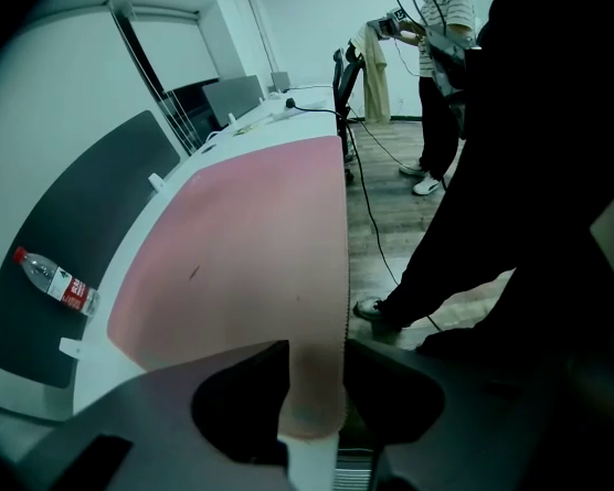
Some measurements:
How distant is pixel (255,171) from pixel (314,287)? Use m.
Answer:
My estimate is 0.260 m.
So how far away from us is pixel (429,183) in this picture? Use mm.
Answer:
It's about 1200 mm away.
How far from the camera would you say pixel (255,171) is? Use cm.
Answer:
30.3 cm from the camera.
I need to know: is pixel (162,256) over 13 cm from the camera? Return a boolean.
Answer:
true
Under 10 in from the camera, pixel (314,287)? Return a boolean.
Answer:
true
